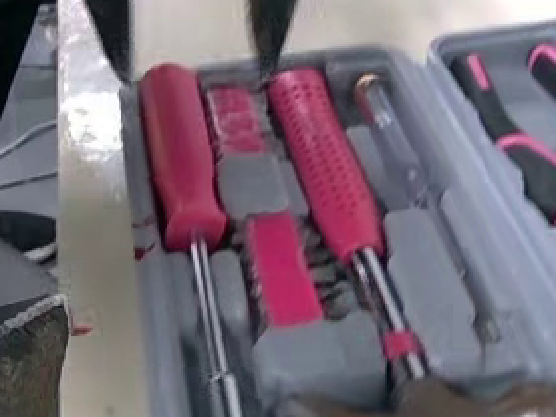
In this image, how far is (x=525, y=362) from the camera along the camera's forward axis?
0.223 m

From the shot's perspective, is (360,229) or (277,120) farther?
(277,120)

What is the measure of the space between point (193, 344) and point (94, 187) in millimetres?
97

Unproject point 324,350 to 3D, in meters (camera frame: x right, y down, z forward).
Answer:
(0.013, 0.042, 0.225)

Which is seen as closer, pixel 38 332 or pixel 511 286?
pixel 38 332

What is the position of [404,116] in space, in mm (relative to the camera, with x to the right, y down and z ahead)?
(49, -36, 307)

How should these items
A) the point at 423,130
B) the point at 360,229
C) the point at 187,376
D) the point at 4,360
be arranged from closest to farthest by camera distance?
the point at 4,360 → the point at 187,376 → the point at 360,229 → the point at 423,130

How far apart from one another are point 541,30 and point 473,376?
0.172 m

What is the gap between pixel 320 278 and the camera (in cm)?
24.7

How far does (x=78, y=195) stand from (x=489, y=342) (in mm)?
164

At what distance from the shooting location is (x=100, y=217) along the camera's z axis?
0.951ft

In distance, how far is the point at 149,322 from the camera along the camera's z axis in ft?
0.772

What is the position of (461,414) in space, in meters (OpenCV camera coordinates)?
(0.049, 0.056, 0.207)

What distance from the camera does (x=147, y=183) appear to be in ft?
0.909

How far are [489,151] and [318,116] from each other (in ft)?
0.213

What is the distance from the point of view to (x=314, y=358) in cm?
22.3

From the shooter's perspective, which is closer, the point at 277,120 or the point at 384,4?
the point at 277,120

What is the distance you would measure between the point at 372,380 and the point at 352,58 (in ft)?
0.502

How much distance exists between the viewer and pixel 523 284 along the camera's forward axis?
23.7cm

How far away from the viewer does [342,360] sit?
223 mm

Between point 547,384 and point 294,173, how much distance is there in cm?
11.6

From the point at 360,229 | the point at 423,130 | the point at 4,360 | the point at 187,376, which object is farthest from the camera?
the point at 423,130

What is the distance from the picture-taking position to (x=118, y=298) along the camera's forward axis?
259 mm
